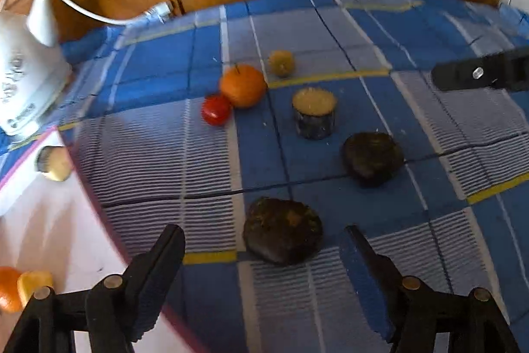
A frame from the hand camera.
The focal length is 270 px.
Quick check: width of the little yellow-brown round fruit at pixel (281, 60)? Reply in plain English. Probably around 2.6 centimeters.
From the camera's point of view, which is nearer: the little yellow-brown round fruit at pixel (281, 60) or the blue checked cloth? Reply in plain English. Going with the blue checked cloth.
